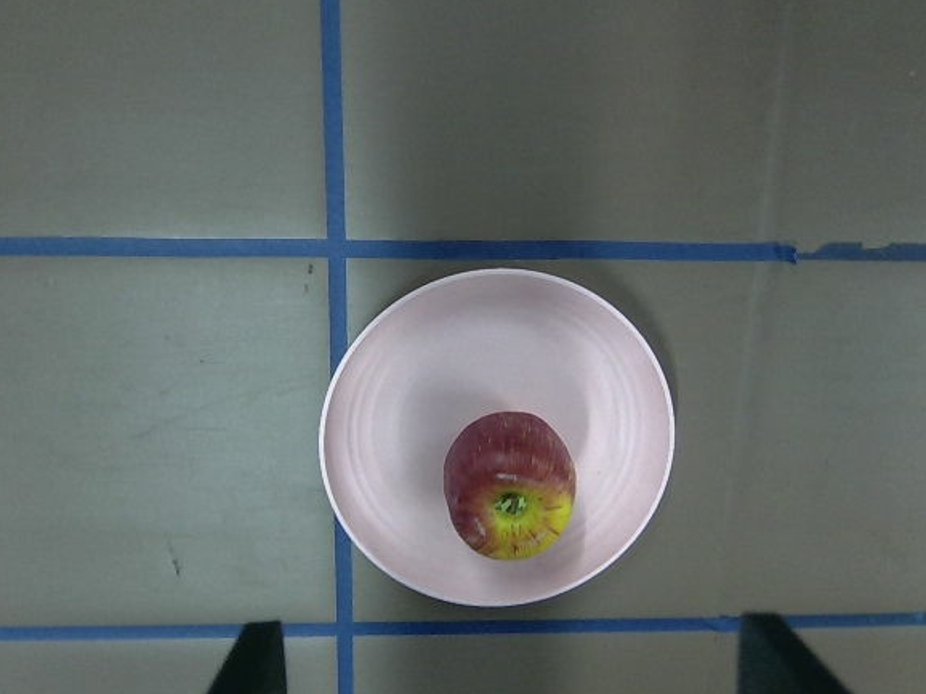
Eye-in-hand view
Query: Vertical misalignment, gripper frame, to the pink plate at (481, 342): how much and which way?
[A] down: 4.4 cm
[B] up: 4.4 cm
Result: [B] up: 4.4 cm
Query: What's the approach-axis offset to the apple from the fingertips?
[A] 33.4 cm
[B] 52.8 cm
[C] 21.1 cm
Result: [C] 21.1 cm
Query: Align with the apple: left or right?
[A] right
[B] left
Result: [A] right
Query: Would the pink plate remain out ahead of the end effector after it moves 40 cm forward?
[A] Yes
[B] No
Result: [B] No
